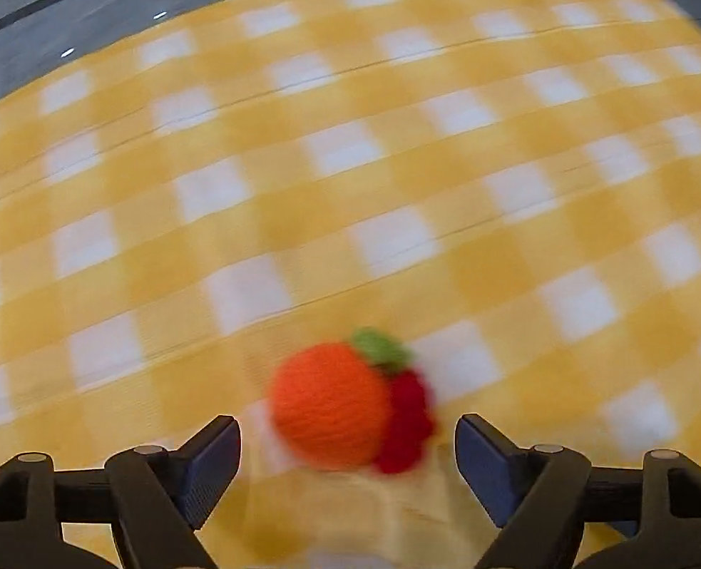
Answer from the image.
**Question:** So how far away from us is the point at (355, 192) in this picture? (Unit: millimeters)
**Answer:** 213 mm

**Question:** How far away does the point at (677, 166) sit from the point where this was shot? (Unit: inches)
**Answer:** 8.9 in

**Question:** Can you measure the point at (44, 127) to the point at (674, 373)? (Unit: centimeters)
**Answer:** 31.2 cm

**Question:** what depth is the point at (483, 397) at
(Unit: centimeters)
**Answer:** 17.9 cm

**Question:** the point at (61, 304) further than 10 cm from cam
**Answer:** yes

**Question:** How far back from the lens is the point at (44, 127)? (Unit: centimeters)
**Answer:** 23.1 cm

